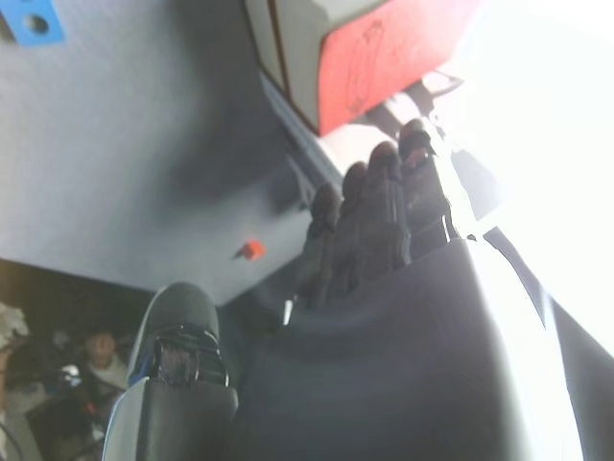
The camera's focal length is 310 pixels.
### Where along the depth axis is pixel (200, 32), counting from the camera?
about 0.250 metres

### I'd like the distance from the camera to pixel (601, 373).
about 0.550 metres

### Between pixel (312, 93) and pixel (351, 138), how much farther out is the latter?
about 0.044 metres

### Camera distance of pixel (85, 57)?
about 0.215 metres

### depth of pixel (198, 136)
about 0.340 metres

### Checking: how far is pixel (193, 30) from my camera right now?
about 0.245 metres

